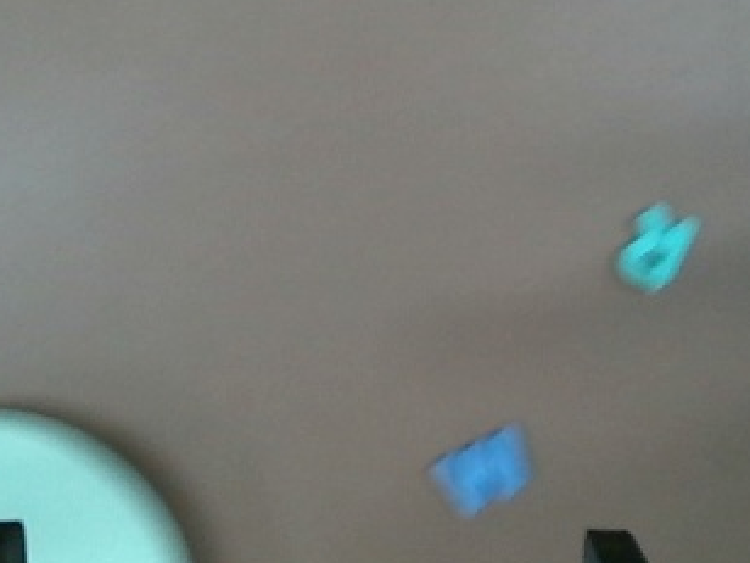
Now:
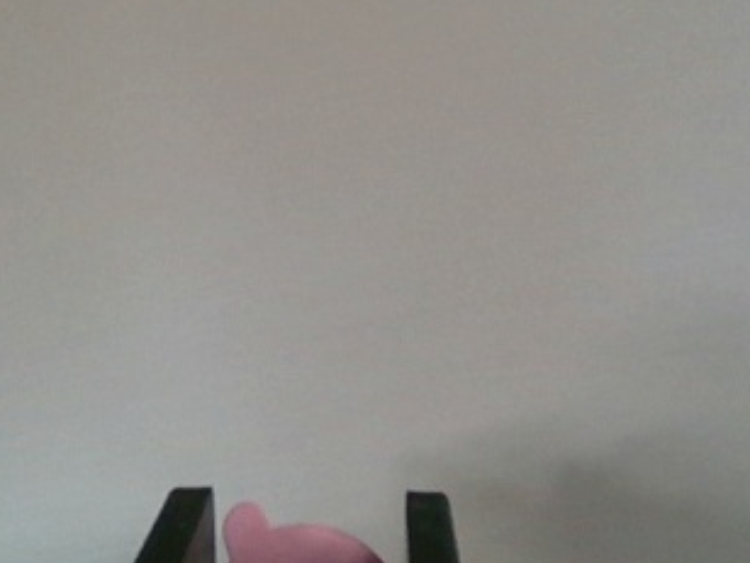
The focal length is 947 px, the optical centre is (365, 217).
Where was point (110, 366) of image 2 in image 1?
[271, 23]
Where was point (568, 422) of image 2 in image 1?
[511, 73]
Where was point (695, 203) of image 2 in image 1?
out of view
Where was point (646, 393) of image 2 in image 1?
[550, 63]
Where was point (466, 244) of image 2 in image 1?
out of view
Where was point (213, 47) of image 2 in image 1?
out of view
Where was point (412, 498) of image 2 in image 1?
on the gripper
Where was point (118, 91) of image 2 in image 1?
out of view
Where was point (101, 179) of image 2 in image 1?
out of view
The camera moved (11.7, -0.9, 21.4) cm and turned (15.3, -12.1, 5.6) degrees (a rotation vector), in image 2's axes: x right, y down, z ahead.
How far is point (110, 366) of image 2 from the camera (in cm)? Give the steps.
Same point in image 1: (271, 23)
Lens distortion: small
Corrected for the turn = (271, 23) rotated by (-15.3, 12.1, -5.6) degrees = (467, 279)
Disparity in x = 467 - 110 = 357 px
Pixels from centre = 467 - 365 = 102 px
Depth = (focal length × move right - pixels from centre × move ahead) / disparity = (947 × 11.7 - 102 × 21.4) / 357 = (11079.9 - 2182.8) / 357 = 8897.1 / 357 = 24.9 cm
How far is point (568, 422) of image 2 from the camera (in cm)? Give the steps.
Same point in image 1: (511, 73)
Lens distortion: small
Corrected for the turn = (511, 73) rotated by (-15.3, 12.1, -5.6) degrees = (722, 303)
Disparity in x = 722 - 568 = 154 px
Pixels from centre = 722 - 365 = 357 px
Depth = (focal length × move right - pixels from centre × move ahead) / disparity = (947 × 11.7 - 357 × 21.4) / 154 = (11079.9 - 7639.8) / 154 = 3440.1 / 154 = 22.3 cm
